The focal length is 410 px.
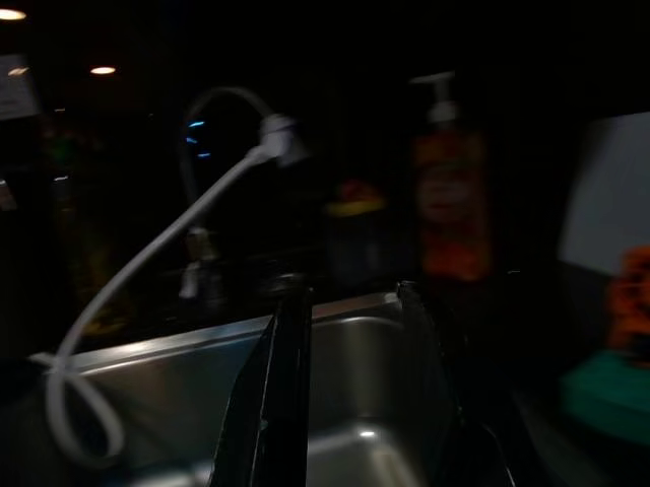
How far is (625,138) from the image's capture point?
1.644 ft

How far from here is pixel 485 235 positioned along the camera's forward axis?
0.550 meters

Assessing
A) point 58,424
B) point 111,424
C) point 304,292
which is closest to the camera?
point 304,292

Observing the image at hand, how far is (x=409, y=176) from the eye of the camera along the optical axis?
0.610 meters

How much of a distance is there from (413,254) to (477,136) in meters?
0.197

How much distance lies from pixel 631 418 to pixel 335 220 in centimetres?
43.1

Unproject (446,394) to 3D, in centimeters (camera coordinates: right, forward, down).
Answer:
(2.0, 6.9, 2.7)

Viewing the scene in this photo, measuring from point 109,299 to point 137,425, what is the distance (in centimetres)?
21.5

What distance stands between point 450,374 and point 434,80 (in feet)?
1.745

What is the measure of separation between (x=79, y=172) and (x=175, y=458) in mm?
418

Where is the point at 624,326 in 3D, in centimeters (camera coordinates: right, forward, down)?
(21.8, 30.2, 6.8)

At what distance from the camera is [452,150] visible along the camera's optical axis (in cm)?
53.2

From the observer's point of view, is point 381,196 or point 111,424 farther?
point 381,196

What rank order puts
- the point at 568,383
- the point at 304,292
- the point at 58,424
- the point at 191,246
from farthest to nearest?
the point at 191,246 → the point at 58,424 → the point at 568,383 → the point at 304,292

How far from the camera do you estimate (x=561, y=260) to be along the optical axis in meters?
0.578

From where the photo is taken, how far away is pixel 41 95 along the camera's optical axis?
0.584 m

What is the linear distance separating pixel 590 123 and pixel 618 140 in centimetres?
5.0

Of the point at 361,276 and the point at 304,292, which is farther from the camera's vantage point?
the point at 361,276

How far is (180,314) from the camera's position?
0.619m

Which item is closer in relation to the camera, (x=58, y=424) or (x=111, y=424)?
(x=58, y=424)

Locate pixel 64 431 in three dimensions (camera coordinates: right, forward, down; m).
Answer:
(-0.258, 0.401, 0.195)

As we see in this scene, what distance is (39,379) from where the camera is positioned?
0.524m

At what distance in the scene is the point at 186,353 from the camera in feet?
1.836
